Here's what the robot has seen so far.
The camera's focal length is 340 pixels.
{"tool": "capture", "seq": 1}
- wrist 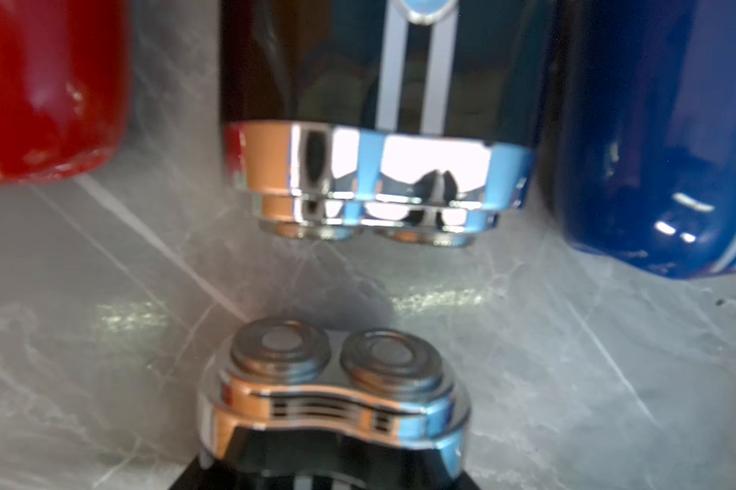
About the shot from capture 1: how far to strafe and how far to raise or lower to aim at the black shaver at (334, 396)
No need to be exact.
right by 0 centimeters, up by 4 centimeters
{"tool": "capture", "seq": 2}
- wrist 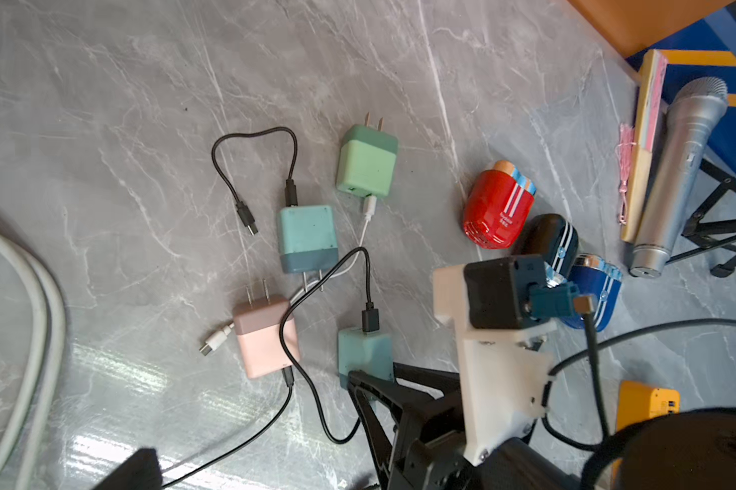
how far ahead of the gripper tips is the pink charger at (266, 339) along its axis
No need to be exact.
about 13 centimeters
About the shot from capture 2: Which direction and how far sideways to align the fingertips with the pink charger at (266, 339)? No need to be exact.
left by 4 centimeters
